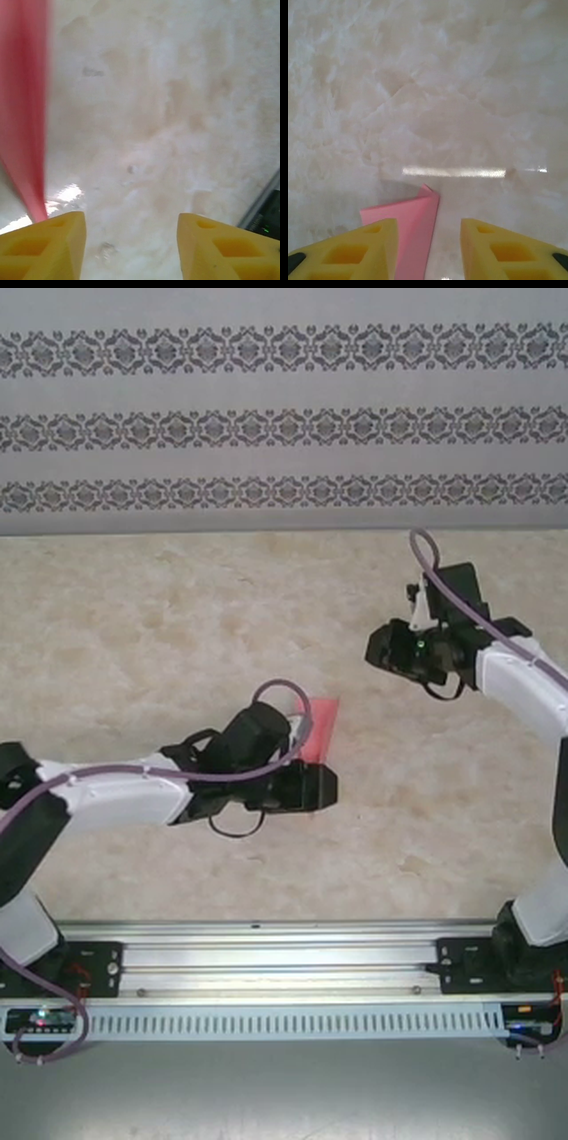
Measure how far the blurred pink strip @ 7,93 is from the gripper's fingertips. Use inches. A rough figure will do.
3
